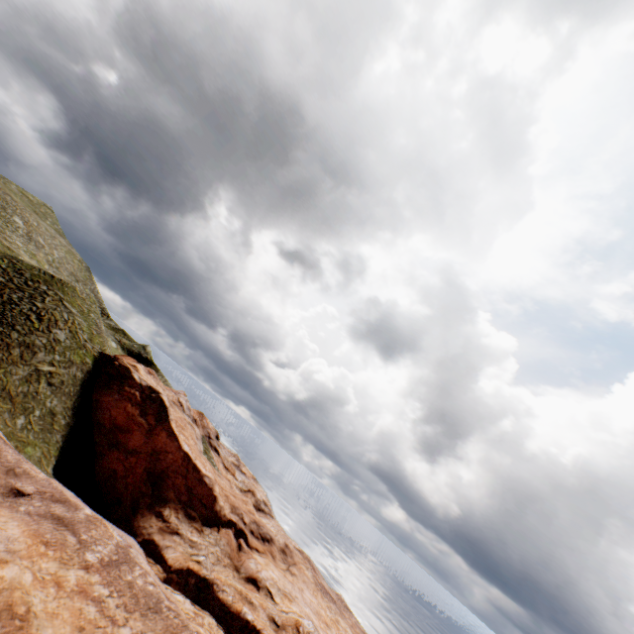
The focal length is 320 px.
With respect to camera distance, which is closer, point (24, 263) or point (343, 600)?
point (24, 263)

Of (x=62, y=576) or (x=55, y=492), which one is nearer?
(x=62, y=576)

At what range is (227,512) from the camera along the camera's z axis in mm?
38094

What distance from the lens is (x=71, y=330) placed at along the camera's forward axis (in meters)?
36.0

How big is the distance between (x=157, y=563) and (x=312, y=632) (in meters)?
16.1

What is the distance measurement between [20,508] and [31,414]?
39.4 ft

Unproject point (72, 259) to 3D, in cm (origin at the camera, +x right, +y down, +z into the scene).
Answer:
(-5281, -1253, 6856)

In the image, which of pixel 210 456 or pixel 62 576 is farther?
pixel 210 456

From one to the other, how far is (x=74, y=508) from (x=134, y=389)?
58.9 ft

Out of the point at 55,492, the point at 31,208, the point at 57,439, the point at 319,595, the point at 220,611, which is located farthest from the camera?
the point at 31,208

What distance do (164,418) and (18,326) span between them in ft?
55.0

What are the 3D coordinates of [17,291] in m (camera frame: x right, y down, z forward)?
(-31.28, -2.64, 33.09)

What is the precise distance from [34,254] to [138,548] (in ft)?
169

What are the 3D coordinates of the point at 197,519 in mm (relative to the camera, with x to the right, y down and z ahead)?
(-13168, 22347, 34969)

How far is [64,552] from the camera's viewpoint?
18234mm

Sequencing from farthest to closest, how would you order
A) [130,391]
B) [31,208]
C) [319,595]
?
1. [31,208]
2. [319,595]
3. [130,391]

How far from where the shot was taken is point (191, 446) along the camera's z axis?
38938 millimetres

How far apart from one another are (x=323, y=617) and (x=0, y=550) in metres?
35.7

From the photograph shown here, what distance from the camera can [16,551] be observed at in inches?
661

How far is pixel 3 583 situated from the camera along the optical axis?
1505cm

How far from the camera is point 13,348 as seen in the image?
2911cm

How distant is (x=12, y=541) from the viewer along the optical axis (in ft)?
56.1

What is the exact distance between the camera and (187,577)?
28141 mm
